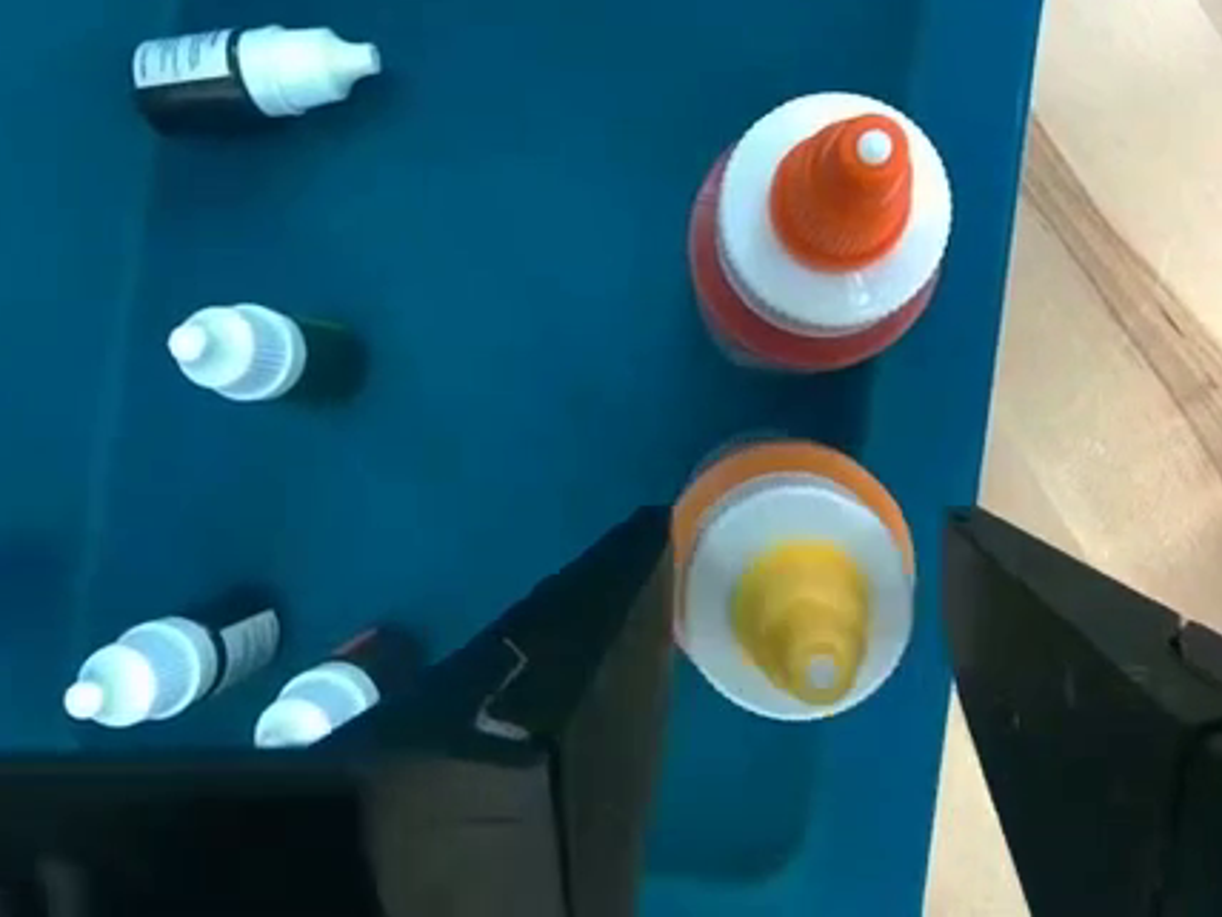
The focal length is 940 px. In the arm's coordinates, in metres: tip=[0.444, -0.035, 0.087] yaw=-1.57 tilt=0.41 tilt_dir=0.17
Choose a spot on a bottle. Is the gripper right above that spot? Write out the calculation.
Bottle: at (820, 212)
Where the gripper would land: (829, 556)
Error right in the picture ≈ -0.001 m
Error up in the picture ≈ 0.039 m
Picture right, in the arm's axes = (cos(yaw), sin(yaw)) = (cos(-1.57), sin(-1.57)) = (0.001, -1.000)
Picture up, in the arm's axes = (-sin(yaw), cos(yaw)) = (1.000, 0.001)
Move = error right · picture right + error up · picture up = -0.001 · (0.001, -1.000) + 0.039 · (1.000, 0.001) = (0.039, 0.001) m
New position = tip + move = (0.444, -0.035) + (0.039, 0.001) = (0.483, -0.034) m
Length of the move = √(0.039² + 0.001²) = 0.039 m
Lined up (within 0.02 m)? 0.039 ≥ 0.02, so no
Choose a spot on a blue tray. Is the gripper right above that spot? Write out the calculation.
Blue tray: at (452, 215)
Where the gripper would land: (829, 556)
Error right in the picture ≈ -0.081 m
Error up in the picture ≈ 0.063 m
Picture right, in the arm's axes = (cos(yaw), sin(yaw)) = (cos(-1.57), sin(-1.57)) = (0.001, -1.000)
Picture up, in the arm's axes = (-sin(yaw), cos(yaw)) = (1.000, 0.001)
Move = error right · picture right + error up · picture up = -0.081 · (0.001, -1.000) + 0.063 · (1.000, 0.001) = (0.063, 0.081) m
New position = tip + move = (0.444, -0.035) + (0.063, 0.081) = (0.507, 0.046) m
Length of the move = √(0.063² + 0.081²) = 0.103 m
Lined up (within 0.02 m)? 0.103 ≥ 0.02, so no
